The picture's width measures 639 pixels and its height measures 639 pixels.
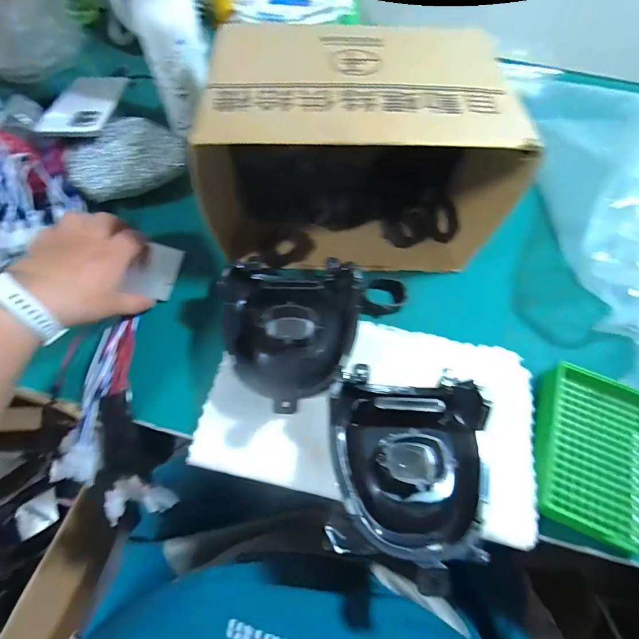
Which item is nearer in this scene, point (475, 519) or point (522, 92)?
point (475, 519)

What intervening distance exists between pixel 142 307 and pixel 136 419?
0.362 feet

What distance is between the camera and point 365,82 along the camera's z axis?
0.962 ft

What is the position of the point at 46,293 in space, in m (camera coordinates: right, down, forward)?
(-0.205, -0.019, 0.265)

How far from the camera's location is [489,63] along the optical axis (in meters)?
0.322

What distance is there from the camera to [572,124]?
18.04 inches

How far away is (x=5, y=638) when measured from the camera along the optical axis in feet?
1.369

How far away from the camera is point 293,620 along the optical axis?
10.10 inches

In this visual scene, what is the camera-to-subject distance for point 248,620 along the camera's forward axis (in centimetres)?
24.6

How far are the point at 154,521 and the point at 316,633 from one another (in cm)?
27.6

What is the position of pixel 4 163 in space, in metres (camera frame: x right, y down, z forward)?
(-0.318, -0.158, 0.358)

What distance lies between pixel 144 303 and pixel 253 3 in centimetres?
52.3

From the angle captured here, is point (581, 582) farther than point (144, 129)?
Yes

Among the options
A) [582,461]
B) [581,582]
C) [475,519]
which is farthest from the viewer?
[581,582]

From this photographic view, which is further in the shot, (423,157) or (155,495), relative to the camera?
(423,157)

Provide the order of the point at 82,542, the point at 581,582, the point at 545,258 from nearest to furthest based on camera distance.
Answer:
the point at 545,258, the point at 82,542, the point at 581,582

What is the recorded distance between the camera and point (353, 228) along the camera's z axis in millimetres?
413

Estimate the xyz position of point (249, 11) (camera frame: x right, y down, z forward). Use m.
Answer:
(-0.110, -0.483, 0.554)

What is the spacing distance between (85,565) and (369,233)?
59.4 cm

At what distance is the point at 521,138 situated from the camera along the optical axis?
267 millimetres

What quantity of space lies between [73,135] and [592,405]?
24.11 inches

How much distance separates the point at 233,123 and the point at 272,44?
118 millimetres

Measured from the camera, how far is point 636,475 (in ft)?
0.996
